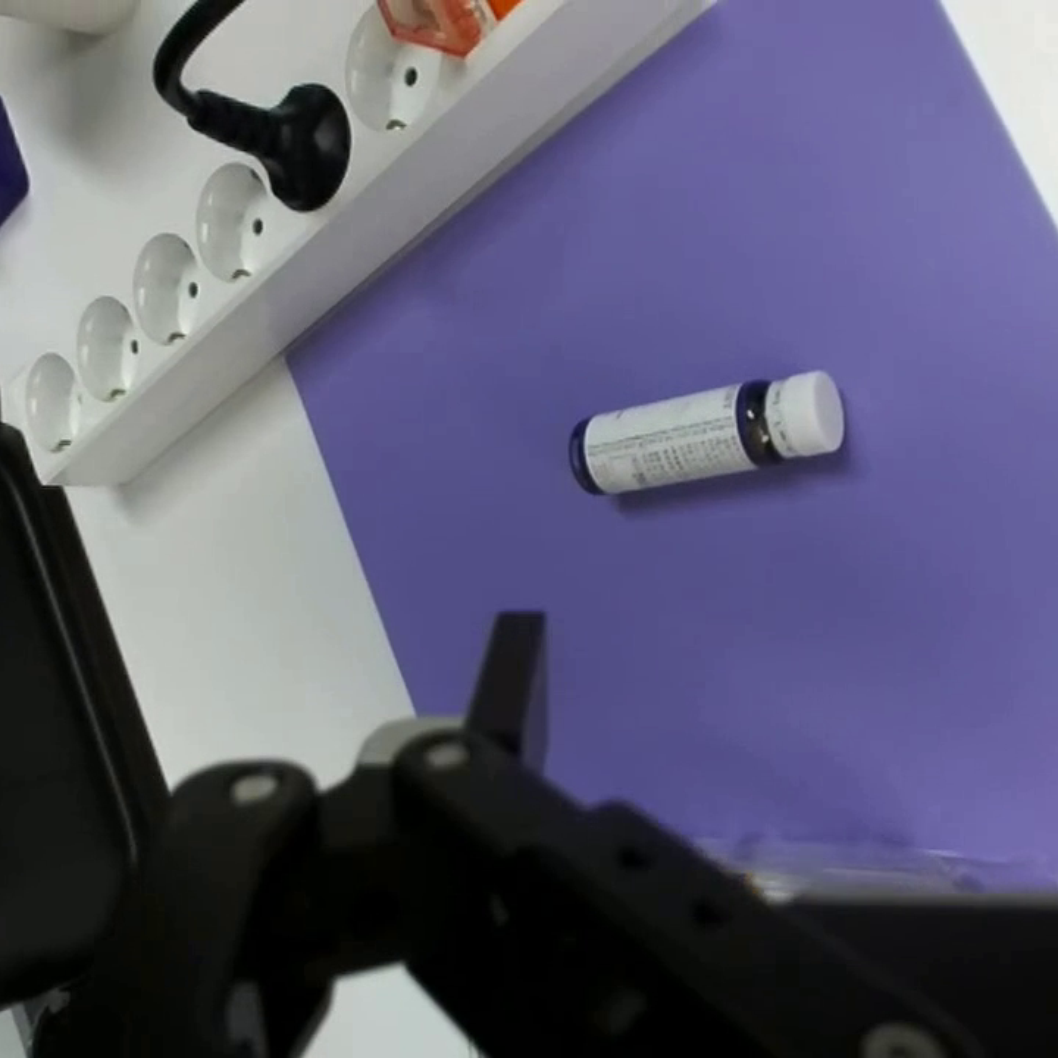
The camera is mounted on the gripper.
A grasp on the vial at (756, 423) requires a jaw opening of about 2.4cm.
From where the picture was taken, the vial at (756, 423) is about 29.2cm away.
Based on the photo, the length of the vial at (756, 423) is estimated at 8.1cm.
